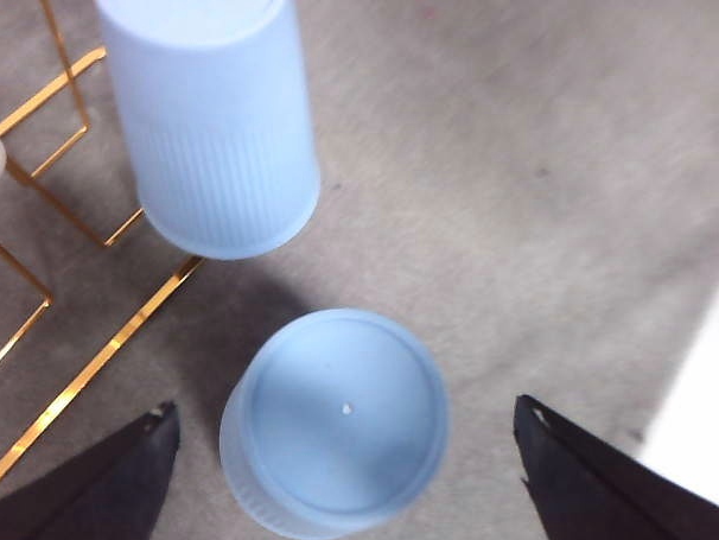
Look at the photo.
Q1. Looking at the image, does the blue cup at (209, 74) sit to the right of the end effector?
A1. No.

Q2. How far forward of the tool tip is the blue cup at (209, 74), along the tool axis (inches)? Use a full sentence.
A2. Ignoring sideways offset, the blue cup at (209, 74) is ahead of the fingertips along the gripper's pointing direction by 2.5 inches.

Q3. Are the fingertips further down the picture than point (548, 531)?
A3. No.

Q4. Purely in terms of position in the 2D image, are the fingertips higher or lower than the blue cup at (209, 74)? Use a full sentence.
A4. In the 2D image, the fingertips appear lower than the blue cup at (209, 74).

